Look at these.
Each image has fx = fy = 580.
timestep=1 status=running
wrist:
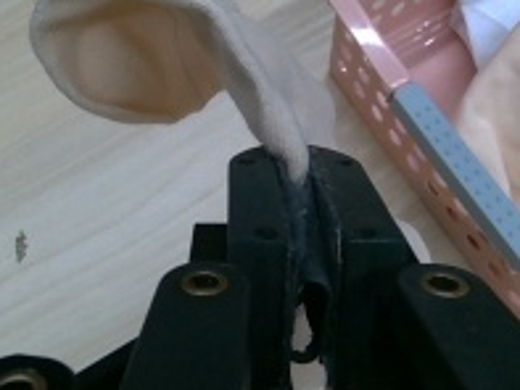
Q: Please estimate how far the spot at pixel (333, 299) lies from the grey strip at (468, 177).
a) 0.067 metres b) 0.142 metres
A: b)
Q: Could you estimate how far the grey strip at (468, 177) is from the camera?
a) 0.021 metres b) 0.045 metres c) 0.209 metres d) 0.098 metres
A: c)
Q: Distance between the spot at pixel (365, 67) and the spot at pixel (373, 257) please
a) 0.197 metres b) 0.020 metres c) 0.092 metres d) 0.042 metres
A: a)
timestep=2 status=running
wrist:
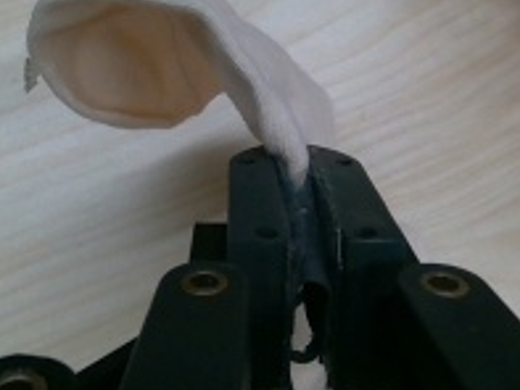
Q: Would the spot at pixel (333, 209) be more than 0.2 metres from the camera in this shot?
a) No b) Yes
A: a)
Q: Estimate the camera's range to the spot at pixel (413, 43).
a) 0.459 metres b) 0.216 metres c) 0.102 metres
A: b)
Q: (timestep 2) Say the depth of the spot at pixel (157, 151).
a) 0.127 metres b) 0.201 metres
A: b)
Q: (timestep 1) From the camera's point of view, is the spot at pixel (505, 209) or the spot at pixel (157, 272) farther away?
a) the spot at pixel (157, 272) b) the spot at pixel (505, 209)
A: a)
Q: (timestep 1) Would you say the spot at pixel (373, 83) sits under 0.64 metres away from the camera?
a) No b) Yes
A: b)
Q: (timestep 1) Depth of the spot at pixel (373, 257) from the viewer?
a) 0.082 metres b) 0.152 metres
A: a)
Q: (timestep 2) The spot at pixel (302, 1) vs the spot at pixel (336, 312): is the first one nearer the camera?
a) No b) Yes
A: a)
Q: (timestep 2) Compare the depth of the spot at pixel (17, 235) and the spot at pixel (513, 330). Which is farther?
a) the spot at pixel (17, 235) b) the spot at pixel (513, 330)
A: a)
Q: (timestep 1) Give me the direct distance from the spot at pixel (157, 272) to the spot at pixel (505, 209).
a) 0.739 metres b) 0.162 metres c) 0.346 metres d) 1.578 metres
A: b)
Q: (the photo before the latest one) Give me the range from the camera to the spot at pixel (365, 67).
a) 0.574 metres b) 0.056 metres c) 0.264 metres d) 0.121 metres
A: c)
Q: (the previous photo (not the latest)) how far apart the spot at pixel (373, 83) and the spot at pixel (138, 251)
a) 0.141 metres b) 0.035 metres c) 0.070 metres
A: a)
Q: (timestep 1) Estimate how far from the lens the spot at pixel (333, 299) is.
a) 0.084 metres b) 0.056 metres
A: a)
